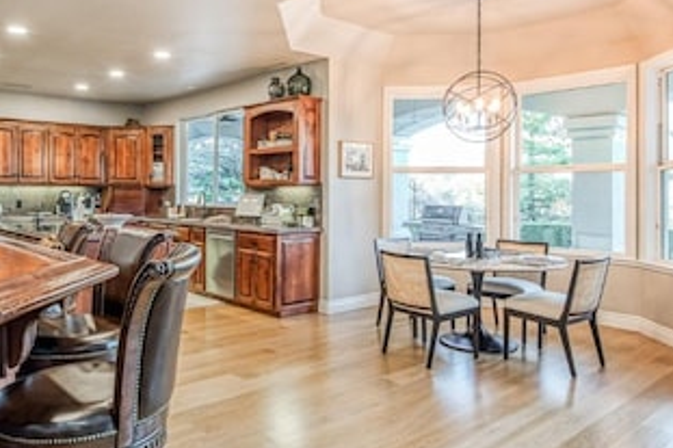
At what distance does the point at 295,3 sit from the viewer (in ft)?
16.1

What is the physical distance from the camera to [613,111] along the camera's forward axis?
5.62 m

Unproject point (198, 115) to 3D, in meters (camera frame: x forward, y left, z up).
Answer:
(7.94, 1.98, 1.54)

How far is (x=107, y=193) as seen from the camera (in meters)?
8.83

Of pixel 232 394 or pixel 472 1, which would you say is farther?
pixel 472 1

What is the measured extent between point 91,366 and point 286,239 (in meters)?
4.13

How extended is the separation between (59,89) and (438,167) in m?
5.23

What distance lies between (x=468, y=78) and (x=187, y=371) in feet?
12.8

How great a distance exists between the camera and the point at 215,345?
490 cm

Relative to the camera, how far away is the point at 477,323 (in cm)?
470

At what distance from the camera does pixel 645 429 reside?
346 cm

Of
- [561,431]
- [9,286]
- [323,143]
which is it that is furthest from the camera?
[323,143]

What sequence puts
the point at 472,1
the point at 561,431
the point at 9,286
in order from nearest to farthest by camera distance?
the point at 9,286 < the point at 561,431 < the point at 472,1

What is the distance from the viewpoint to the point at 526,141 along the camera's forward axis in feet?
20.1

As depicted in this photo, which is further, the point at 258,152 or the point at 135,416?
the point at 258,152

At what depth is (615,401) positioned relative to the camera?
152 inches

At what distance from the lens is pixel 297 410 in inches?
139

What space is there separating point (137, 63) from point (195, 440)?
441cm

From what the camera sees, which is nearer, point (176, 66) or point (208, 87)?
point (176, 66)

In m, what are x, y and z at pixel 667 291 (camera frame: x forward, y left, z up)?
(5.22, -2.71, -0.53)

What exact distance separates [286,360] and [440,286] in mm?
1474

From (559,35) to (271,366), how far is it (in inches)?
163

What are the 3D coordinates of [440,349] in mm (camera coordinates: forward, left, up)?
(4918, -805, -996)
